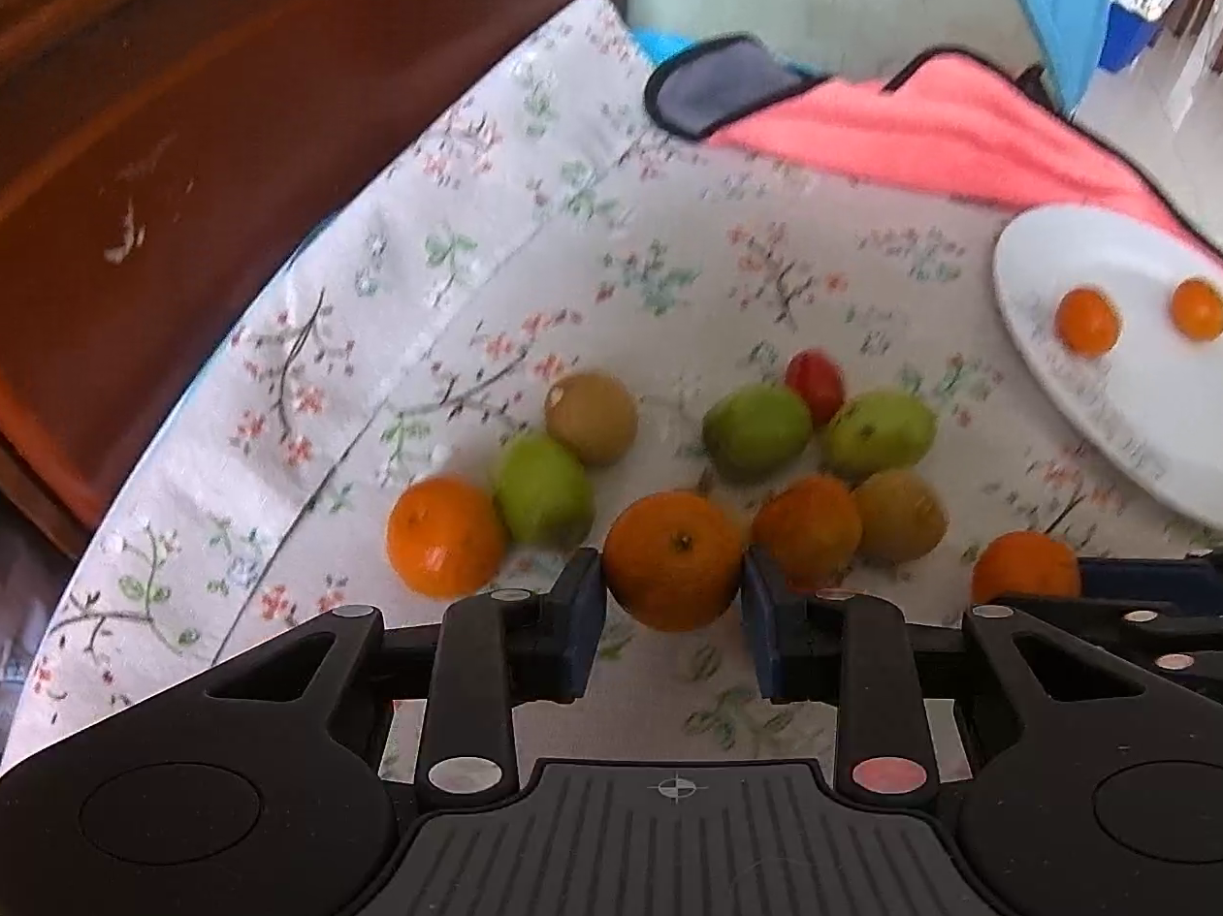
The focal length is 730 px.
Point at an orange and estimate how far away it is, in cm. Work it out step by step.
Position in the image: (675, 552)
Opposite edges: (625, 511), (724, 610)
Size in pixels = √((724 − 625)² + (610 − 511)²) = 140 px
True size ≈ 2.9 cm
Depth = focal length × true size / size in pixels = 730 × 2.9 / 140 = 15.1 cm
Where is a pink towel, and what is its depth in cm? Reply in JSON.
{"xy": [949, 129], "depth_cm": 34.7}
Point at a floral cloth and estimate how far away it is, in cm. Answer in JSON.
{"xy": [545, 237], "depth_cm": 29.4}
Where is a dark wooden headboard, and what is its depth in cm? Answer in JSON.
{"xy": [152, 76], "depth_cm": 14.5}
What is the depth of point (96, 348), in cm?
16.2
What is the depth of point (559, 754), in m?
0.169
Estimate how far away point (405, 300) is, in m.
0.253
